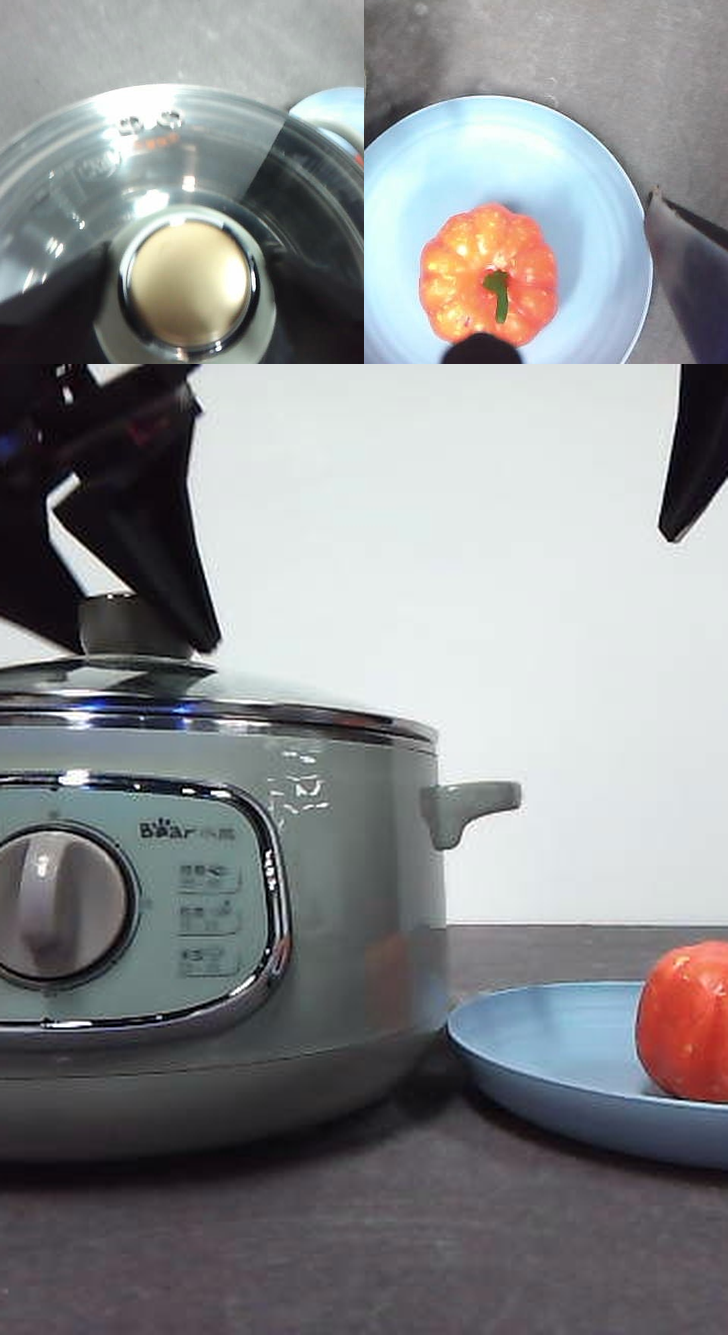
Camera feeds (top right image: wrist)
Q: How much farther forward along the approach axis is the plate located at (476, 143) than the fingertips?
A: Approx. 20.2 centimeters.
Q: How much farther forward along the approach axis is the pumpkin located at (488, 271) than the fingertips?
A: Approx. 9.8 centimeters.
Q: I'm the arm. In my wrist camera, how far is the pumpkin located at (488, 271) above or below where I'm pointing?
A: 10.2 centimeters down.
